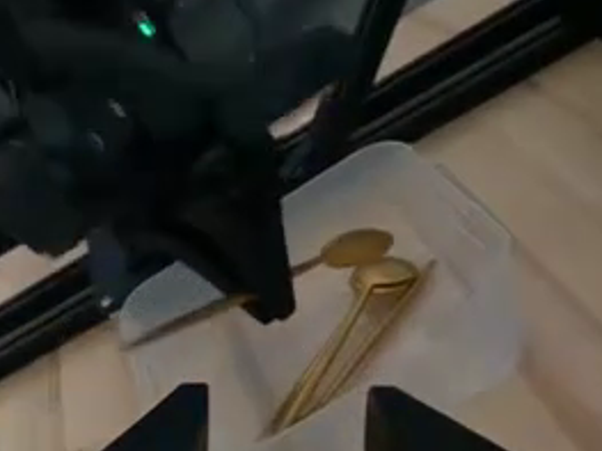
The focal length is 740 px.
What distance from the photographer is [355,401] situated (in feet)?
1.155

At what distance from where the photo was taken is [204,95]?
0.883 ft

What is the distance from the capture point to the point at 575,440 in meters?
0.349

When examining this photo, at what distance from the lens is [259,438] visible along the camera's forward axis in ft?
1.378

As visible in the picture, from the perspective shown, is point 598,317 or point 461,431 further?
point 598,317

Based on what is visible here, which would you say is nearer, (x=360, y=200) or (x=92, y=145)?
(x=92, y=145)

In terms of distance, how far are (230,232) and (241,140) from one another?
0.046m

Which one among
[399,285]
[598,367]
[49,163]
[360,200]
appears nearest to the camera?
[49,163]

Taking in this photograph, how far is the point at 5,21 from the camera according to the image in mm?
258

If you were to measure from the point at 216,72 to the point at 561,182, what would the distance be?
291mm

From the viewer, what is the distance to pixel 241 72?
260 millimetres

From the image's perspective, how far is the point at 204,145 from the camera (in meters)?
0.284

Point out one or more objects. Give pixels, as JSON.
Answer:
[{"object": "clear container", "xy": [470, 314]}]

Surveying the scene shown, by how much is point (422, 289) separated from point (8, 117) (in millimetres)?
279

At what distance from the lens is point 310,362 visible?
447 mm

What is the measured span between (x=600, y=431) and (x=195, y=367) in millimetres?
249

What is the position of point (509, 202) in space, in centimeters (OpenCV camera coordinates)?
(13.0, -1.3, 48.6)

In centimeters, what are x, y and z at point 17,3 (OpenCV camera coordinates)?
(-10.0, -7.8, 26.0)
